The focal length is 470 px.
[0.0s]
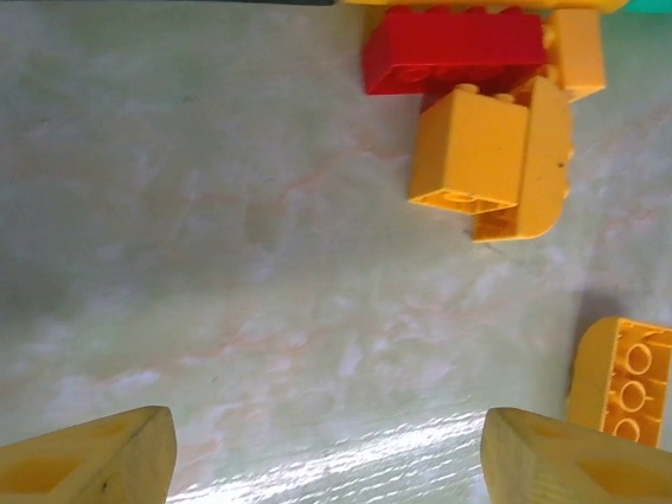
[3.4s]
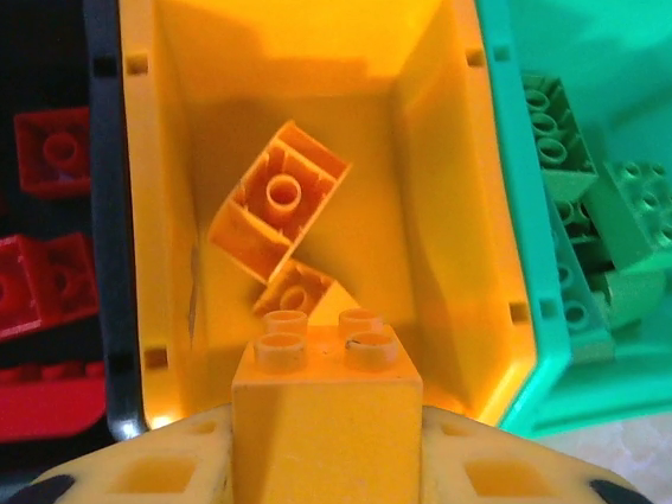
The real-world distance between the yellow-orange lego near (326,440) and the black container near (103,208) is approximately 10.0cm.
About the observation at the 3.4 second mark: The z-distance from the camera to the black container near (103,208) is 13.4cm.
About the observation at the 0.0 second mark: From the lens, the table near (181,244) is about 17.6cm away.
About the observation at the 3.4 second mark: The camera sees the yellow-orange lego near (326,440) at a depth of 7.3cm.
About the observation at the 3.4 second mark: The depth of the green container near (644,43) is 21.2cm.
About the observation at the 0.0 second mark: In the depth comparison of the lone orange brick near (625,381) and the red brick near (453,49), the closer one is the red brick.
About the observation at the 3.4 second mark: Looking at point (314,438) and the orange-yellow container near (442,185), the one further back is the orange-yellow container near (442,185).
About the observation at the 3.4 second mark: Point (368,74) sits 21.2cm from the camera.
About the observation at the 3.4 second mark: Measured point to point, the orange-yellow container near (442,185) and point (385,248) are 5.2cm apart.
